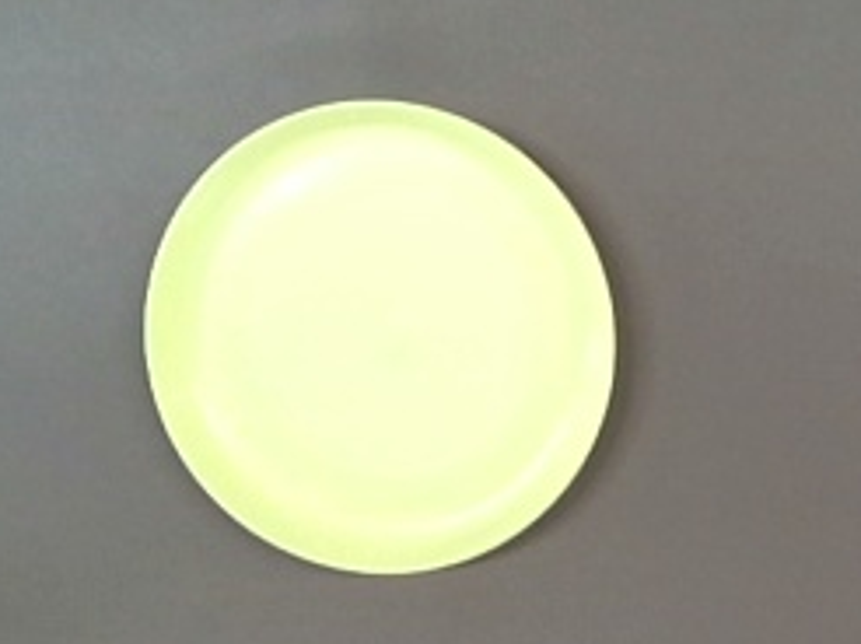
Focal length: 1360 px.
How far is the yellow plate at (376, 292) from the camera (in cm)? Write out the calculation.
Physical size ≈ 18.6 cm
Edges: (211, 169), (548, 506)
Size in the image = √((548 - 211)² + (506 - 169)²) = 477 px
Depth = focal length × physical size / size in the image = 1360 × 18.6 / 477 = 53.0 cm
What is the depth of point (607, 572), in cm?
56.6
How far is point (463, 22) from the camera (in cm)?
52.5
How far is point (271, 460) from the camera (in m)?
0.556
